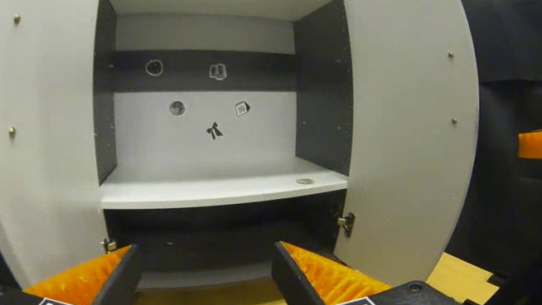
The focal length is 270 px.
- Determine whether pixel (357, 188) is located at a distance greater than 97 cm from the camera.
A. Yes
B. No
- B
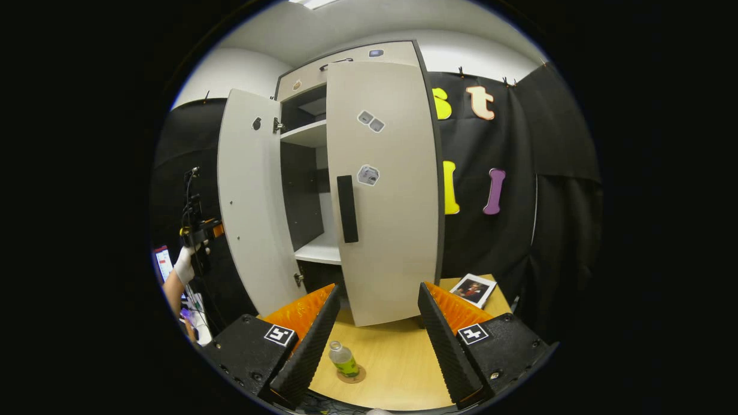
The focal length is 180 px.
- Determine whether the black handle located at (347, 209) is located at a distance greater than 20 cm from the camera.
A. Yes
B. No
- A
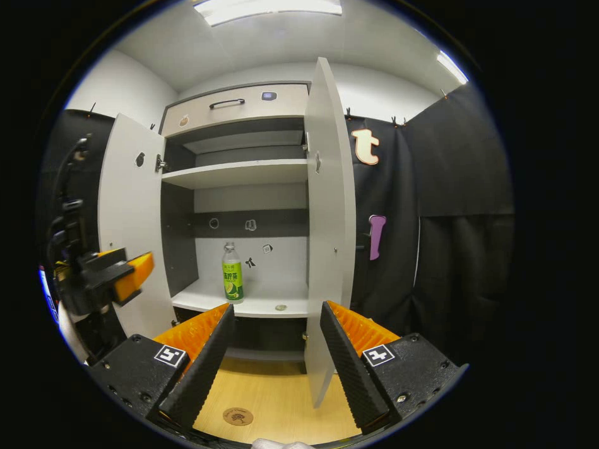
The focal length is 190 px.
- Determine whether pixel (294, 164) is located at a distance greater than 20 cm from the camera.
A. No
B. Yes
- B
